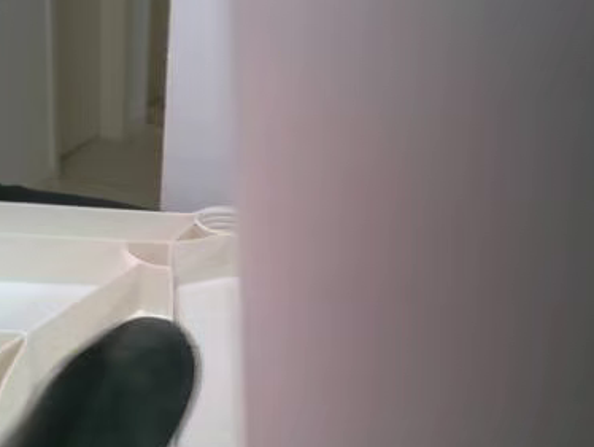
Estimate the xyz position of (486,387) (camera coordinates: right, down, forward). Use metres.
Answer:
(0.013, 0.011, 0.044)

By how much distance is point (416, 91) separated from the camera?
4.1 cm

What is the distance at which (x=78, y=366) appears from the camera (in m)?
0.08

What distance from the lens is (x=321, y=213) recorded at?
0.05 m

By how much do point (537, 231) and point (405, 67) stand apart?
0.043 feet

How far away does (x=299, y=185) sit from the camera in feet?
0.16

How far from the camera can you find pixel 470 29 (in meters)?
0.04

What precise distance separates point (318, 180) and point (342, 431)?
0.066 ft

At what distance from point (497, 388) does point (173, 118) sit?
50.8 cm

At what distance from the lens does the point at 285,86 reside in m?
0.06

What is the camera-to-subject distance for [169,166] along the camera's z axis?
0.54m

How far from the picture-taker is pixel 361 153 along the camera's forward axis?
0.142 ft

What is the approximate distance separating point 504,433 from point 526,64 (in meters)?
0.03

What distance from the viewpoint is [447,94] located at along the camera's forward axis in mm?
40

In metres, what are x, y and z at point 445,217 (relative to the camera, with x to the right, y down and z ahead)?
(0.010, 0.000, 0.042)

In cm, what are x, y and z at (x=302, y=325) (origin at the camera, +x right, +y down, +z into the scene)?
(0.0, 0.8, 5.1)
